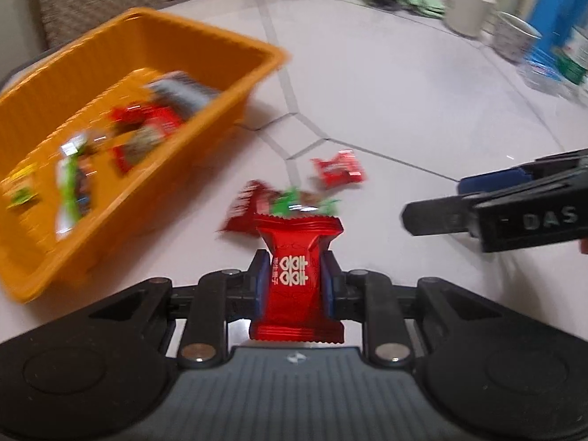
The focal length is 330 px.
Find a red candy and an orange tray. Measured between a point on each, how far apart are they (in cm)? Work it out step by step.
Red candy: pixel (340, 171), depth ~ 26.0 cm
Orange tray: pixel (100, 71), depth ~ 30.4 cm
Offset across the image ~ 27.2 cm
Depth offset = 30.4 - 26.0 = 4.4 cm
Straight-line distance = sqrt(offset across the image**2 + depth offset**2) = sqrt(27.2**2 + 4.4**2) = 27.6 cm
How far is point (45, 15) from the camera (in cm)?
69.0
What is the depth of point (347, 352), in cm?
6.1
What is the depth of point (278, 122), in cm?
31.4
